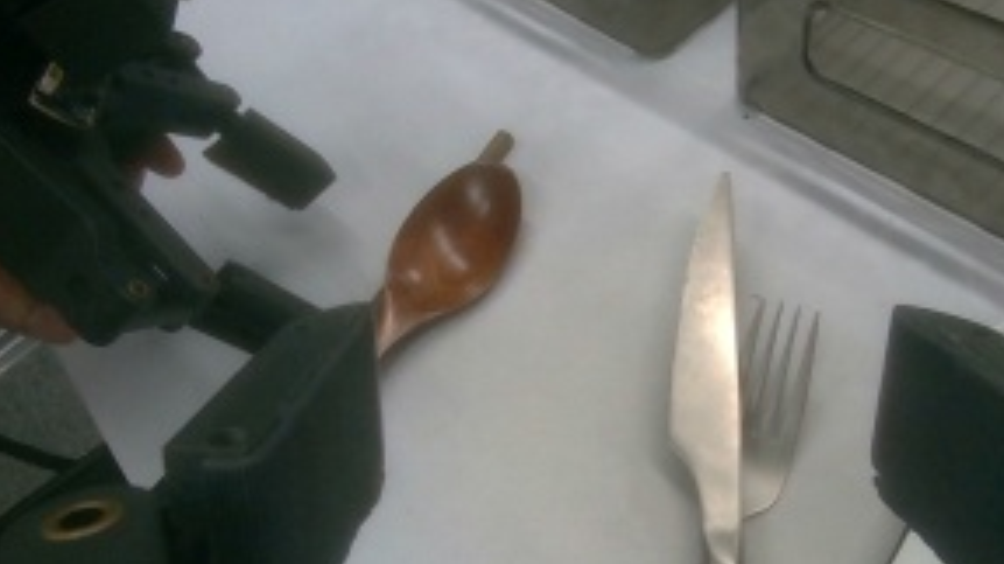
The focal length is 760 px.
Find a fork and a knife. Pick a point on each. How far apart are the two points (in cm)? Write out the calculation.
Fork: pixel (774, 376), depth ~ 24.1 cm
Knife: pixel (704, 359), depth ~ 23.0 cm
Difference across the image ~ 2.5 cm
Depth difference = 24.1 - 23.0 = 1.1 cm
Distance = sqrt(difference across the image**2 + depth difference**2) = sqrt(2.5**2 + 1.1**2) = 2.7 cm
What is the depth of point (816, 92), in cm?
26.9
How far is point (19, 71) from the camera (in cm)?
18.8
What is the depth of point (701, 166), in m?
0.29
